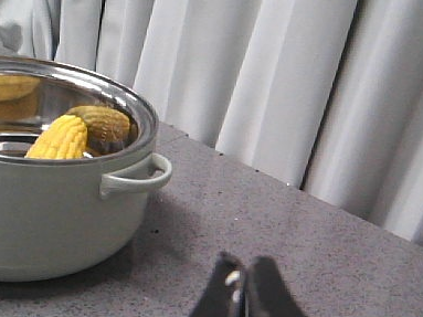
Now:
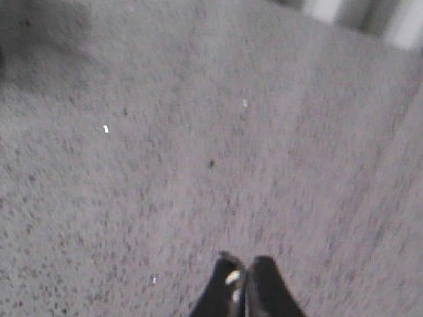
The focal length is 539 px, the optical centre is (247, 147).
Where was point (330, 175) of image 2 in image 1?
out of view
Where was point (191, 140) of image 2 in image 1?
out of view
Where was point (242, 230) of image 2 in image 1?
out of view
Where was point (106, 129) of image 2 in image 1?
out of view
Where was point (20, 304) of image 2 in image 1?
out of view
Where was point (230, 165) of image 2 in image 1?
out of view
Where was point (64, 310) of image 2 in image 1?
out of view
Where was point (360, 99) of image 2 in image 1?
out of view
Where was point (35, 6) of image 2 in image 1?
[164, 214]
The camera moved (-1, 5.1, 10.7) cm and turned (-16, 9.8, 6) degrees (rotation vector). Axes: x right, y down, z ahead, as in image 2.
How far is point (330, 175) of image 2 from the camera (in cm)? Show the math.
Match in image 1: out of view, so can't triangulate
Depth ≈ 41.3 cm
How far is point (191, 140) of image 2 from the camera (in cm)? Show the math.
Match in image 1: out of view, so can't triangulate
Depth ≈ 40.2 cm
